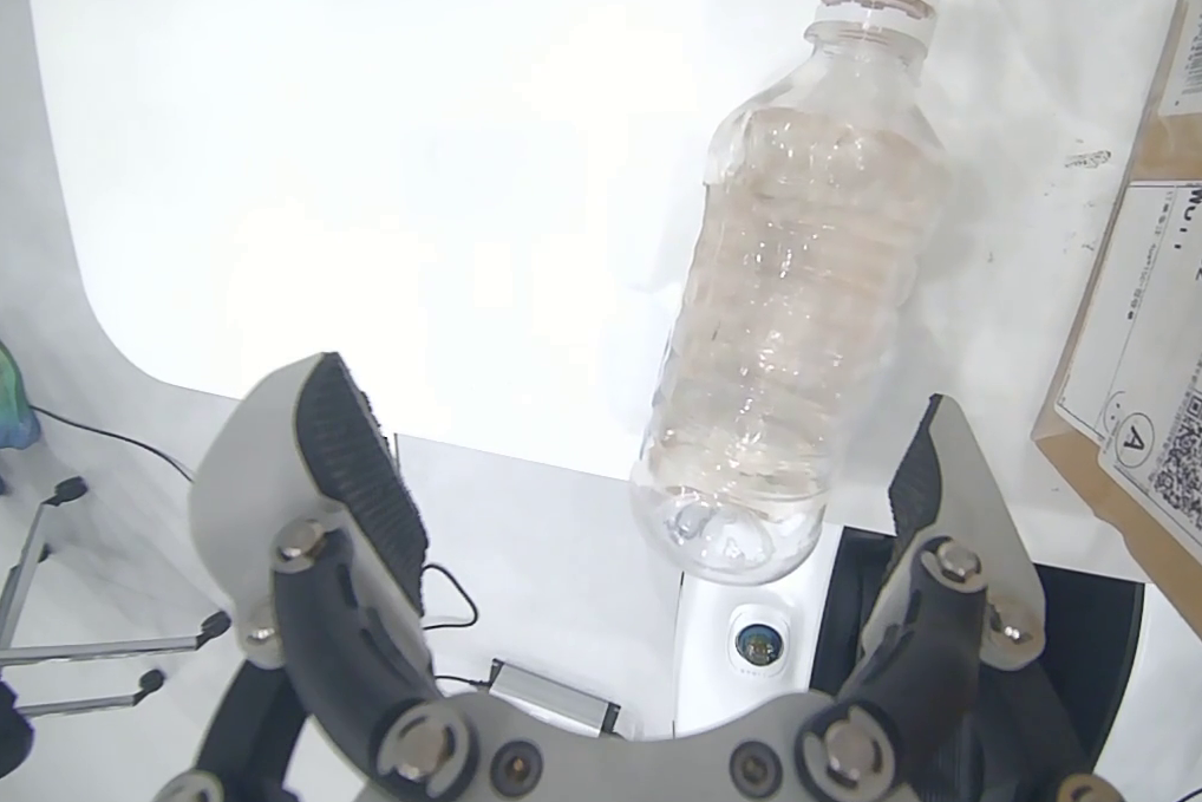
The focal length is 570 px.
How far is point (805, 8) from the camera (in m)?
0.172
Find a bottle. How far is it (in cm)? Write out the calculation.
Location: (794, 298)
Opposite edges: (697, 234), (912, 285)
Apparent size = √((912 − 697)² + (285 − 234)²) = 221 px
Actual size ≈ 6.2 cm
Depth = focal length × actual size ÷ apparent size = 570 × 6.2 ÷ 221 = 16.0 cm
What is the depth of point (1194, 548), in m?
0.119
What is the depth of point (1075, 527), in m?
0.213
